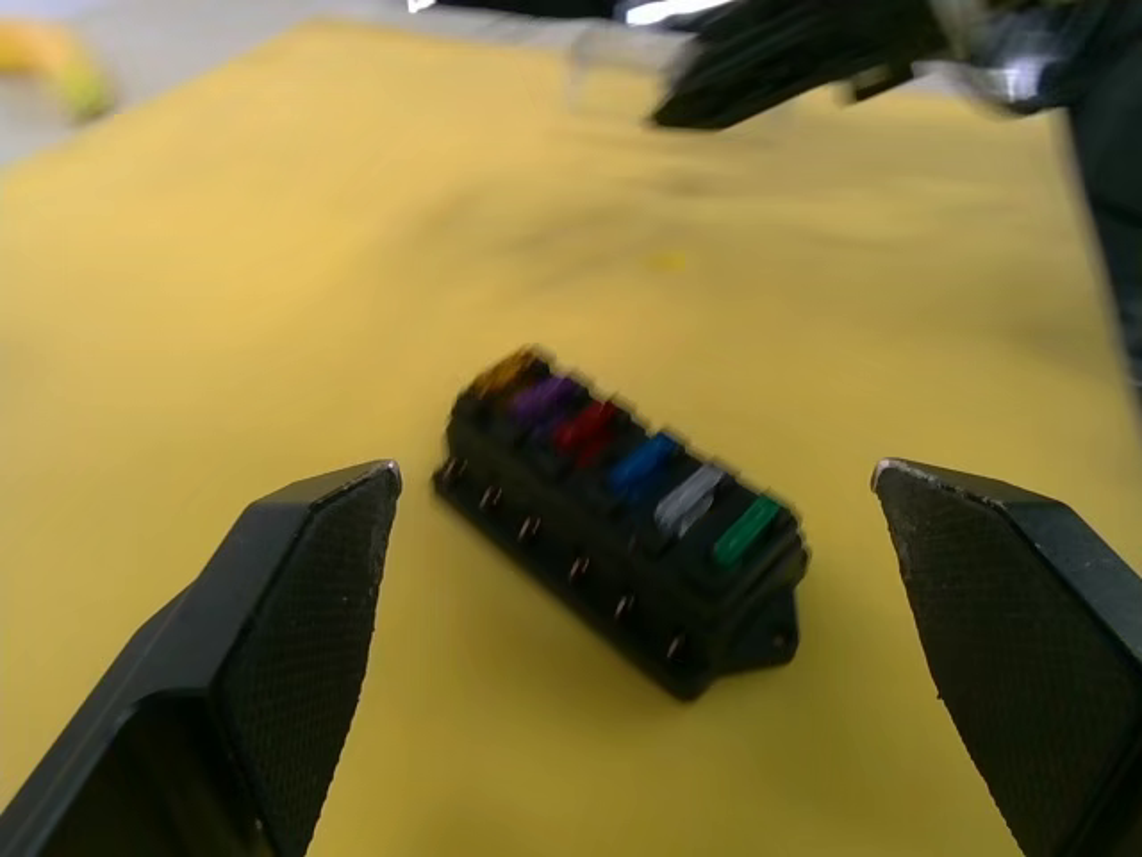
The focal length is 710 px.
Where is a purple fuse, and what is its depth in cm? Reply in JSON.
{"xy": [554, 391], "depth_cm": 19.9}
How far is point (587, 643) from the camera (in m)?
0.183
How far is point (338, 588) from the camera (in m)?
0.079
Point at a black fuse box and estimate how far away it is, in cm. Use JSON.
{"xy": [691, 593], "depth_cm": 15.9}
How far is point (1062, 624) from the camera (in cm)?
6.3
